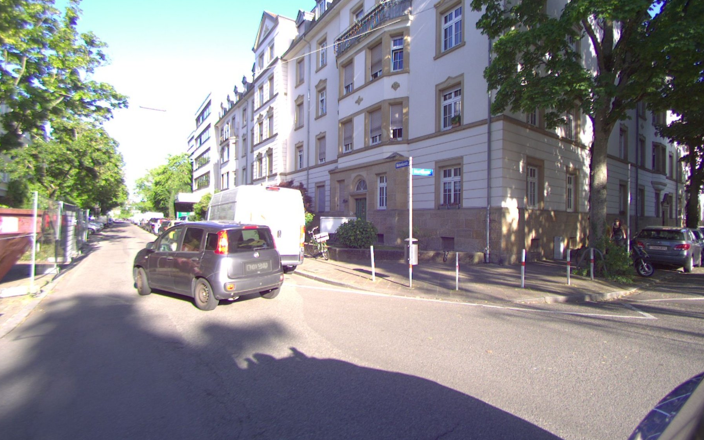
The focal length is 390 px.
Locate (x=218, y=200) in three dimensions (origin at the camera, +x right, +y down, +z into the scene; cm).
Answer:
(-429, -60, 1244)

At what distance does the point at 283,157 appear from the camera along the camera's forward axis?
31.2 m

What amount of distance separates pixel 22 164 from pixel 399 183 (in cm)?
2679

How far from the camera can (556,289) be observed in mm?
8853

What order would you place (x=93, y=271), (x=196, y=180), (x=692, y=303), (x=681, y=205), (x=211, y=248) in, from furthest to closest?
(x=196, y=180)
(x=681, y=205)
(x=93, y=271)
(x=692, y=303)
(x=211, y=248)

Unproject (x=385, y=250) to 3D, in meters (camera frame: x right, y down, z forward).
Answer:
(1.21, 1.07, 14.19)

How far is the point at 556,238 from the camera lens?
53.0 feet

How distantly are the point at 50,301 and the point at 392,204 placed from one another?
13063mm

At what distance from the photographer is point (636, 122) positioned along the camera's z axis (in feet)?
77.8

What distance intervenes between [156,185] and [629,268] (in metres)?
72.3

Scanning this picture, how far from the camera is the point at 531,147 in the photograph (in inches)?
584

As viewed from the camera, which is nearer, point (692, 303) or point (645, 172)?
point (692, 303)

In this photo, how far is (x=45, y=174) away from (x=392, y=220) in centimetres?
2735

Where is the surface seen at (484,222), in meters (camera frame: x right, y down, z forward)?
(4.84, 0.08, 14.18)

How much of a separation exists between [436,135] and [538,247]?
6.01m

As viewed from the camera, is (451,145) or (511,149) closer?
(511,149)

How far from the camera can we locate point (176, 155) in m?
69.3

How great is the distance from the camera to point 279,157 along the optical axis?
31010 mm

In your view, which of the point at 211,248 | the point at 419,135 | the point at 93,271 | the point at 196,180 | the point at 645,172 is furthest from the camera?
the point at 196,180

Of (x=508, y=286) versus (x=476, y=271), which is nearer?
(x=508, y=286)

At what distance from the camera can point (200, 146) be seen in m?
59.5

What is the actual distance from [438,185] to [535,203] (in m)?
3.86

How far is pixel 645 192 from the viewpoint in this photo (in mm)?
25572
